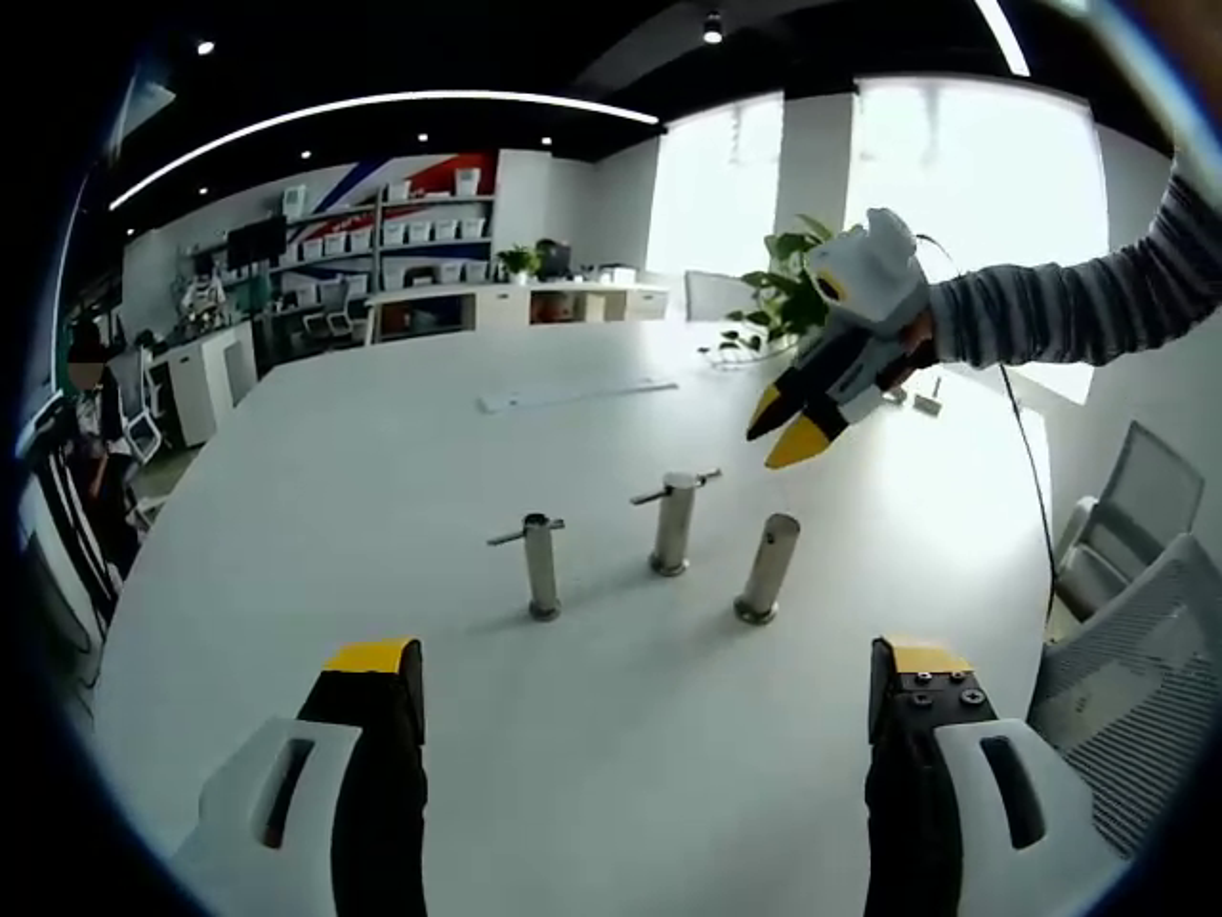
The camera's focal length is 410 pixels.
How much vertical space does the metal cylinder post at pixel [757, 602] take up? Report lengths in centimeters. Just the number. 6.5
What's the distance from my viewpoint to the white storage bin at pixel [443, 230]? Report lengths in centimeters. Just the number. 385.1
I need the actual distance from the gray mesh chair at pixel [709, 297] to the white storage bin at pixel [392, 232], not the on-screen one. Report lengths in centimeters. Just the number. 419.7
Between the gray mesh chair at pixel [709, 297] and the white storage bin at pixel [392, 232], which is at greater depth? white storage bin
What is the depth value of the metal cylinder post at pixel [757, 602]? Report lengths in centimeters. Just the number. 21.6
